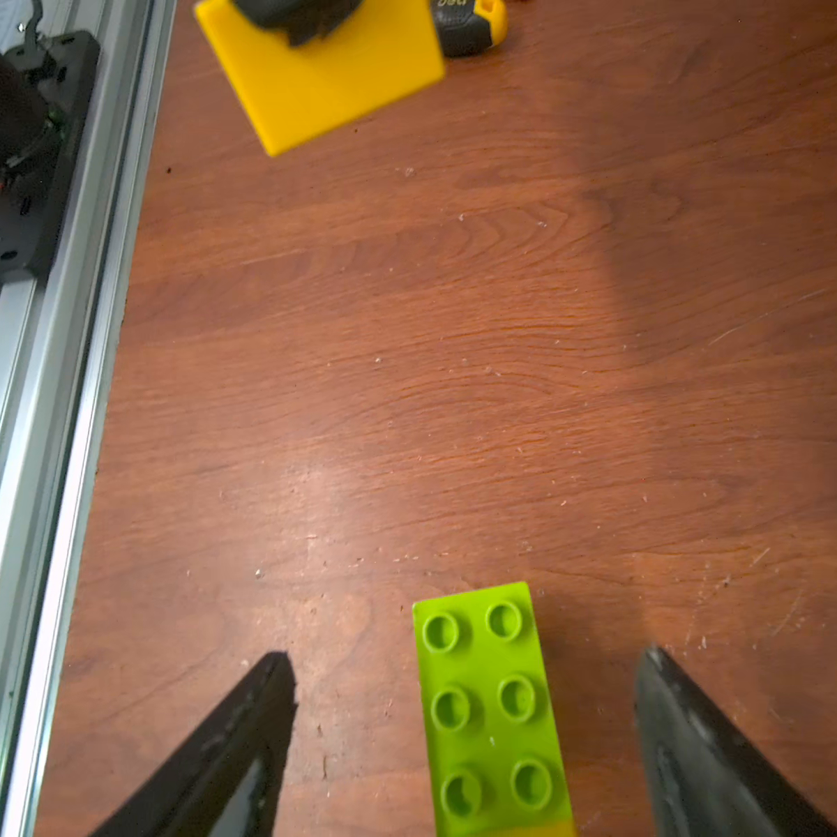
How far is the lime-green studded brick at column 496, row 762 from my fingertips?
Options: 13.8 cm | 2.9 cm | 1.4 cm | 6.4 cm
-> 2.9 cm
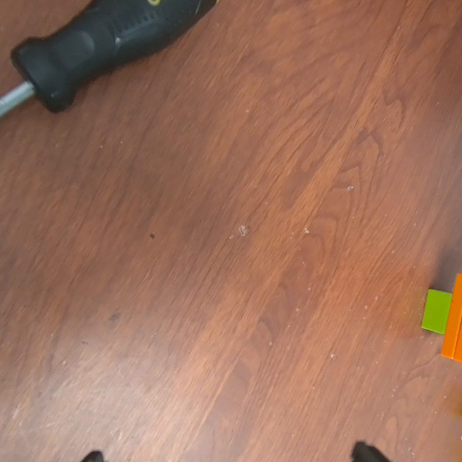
How far is the lime-green lego brick at column 437, row 297 from my fingertips?
Options: 15.6 cm | 24.0 cm | 10.2 cm | 36.9 cm
-> 24.0 cm
